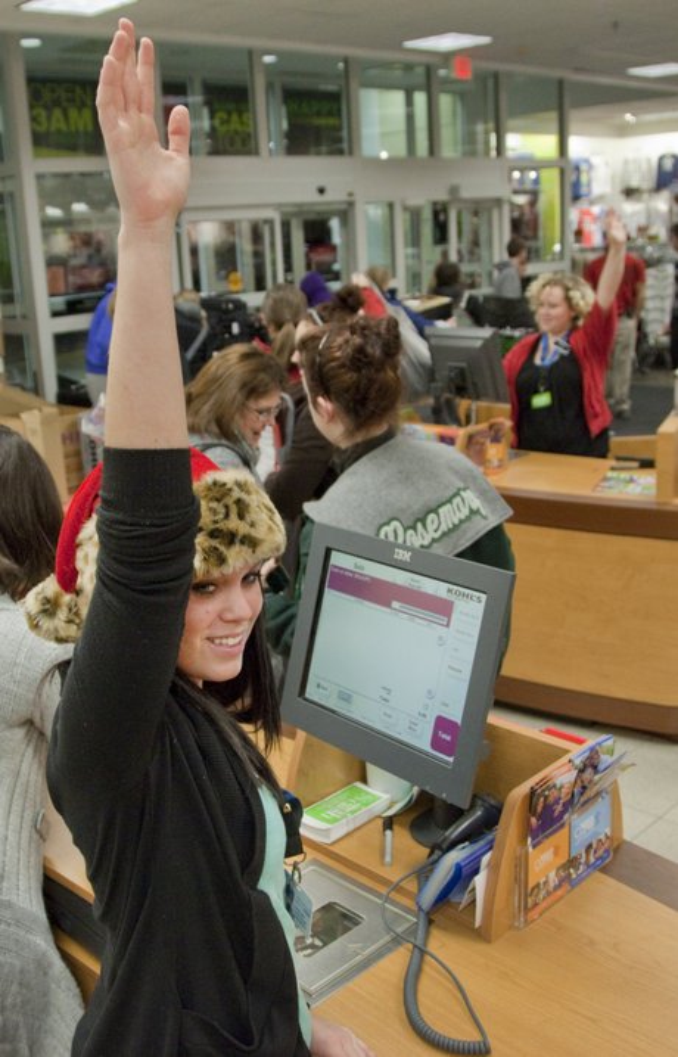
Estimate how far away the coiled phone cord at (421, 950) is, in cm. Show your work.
Edge pixels: (432, 856), (453, 1056)
True span ≈ 28.9 cm
Span in pixels = √((453 - 432)² + (1056 - 856)²) = 201 px
Focal length ≈ 1060 px
Distance from the camera = focal length · true span / span in pixels = 1060 · 28.9 / 201 = 152.4 cm
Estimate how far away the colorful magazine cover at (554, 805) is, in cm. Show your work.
Edge pixels: (569, 765), (533, 846)
True span ≈ 13.8 cm
Span in pixels = √((569 - 533)² + (846 - 765)²) = 89 px
Distance from the camera = focal length · true span / span in pixels = 1060 · 13.8 / 89 = 164.4 cm
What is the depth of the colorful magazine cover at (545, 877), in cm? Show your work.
Edge pixels: (568, 822), (528, 920)
True span ≈ 16.8 cm
Span in pixels = √((568 - 528)² + (920 - 822)²) = 106 px
Distance from the camera = focal length · true span / span in pixels = 1060 · 16.8 / 106 = 168.0 cm
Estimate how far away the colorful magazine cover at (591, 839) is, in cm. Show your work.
Edge pixels: (607, 791), (572, 887)
True span ≈ 16.9 cm
Span in pixels = √((607 - 572)² + (887 - 791)²) = 102 px
Distance from the camera = focal length · true span / span in pixels = 1060 · 16.9 / 102 = 175.6 cm
